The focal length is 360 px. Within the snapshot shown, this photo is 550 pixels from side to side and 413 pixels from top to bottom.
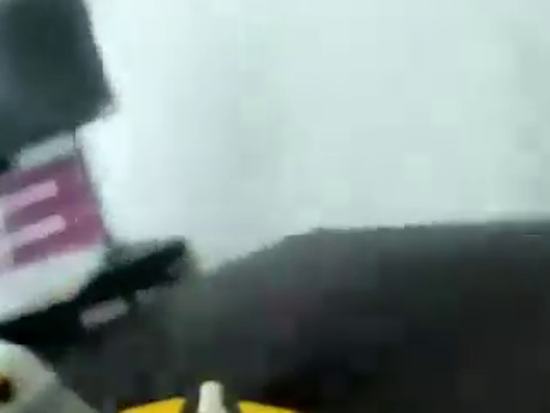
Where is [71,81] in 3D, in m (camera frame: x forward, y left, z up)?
(0.590, 0.379, 0.252)

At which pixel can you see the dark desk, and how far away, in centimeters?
(472,338), 28.0 centimeters

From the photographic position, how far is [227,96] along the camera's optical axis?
3.266ft

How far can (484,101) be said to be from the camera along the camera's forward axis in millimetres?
528

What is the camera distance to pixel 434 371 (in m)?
0.256

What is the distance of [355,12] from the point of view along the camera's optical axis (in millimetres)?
643

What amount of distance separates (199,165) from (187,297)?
0.647 m

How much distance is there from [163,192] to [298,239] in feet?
2.528

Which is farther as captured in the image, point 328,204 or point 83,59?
point 328,204

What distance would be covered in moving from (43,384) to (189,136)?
107.7 cm

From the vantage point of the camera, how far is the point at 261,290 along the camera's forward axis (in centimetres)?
57.7

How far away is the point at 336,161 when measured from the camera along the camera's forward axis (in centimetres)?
81.5

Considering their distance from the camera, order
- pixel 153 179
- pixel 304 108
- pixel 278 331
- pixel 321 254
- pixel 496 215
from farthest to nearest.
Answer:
pixel 153 179
pixel 304 108
pixel 321 254
pixel 496 215
pixel 278 331

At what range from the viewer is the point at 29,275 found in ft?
2.003

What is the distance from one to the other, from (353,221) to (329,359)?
539 millimetres

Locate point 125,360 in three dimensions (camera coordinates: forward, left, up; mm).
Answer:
(417, 192, -203)

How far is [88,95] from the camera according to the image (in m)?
0.601

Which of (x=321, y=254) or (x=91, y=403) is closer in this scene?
(x=91, y=403)
